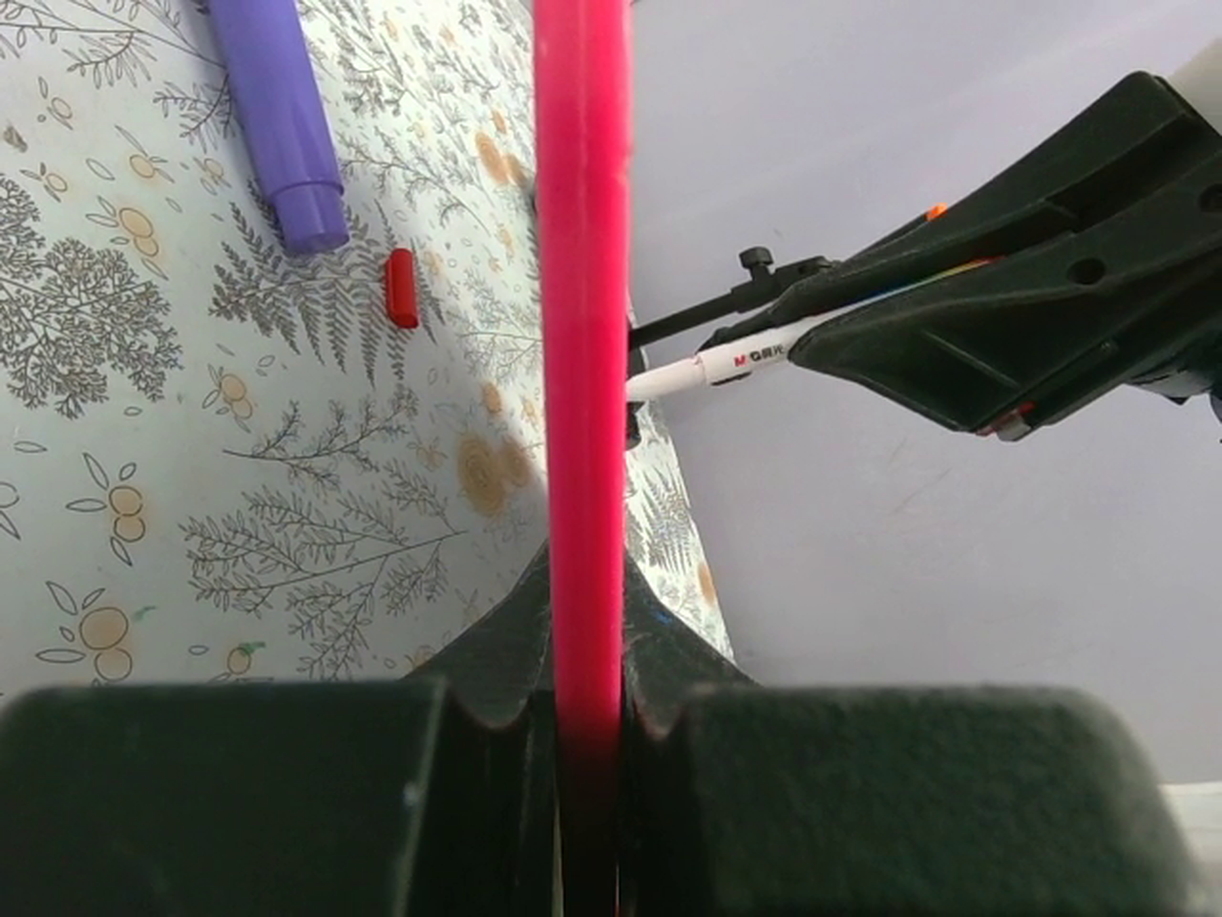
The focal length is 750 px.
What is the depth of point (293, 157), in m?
0.290
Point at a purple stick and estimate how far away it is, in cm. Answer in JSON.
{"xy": [260, 39], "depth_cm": 28.9}
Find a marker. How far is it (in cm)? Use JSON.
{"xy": [718, 363], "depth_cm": 22.3}
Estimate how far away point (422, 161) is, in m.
0.438
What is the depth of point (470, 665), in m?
0.084
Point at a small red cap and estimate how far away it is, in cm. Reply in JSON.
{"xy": [401, 272], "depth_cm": 36.6}
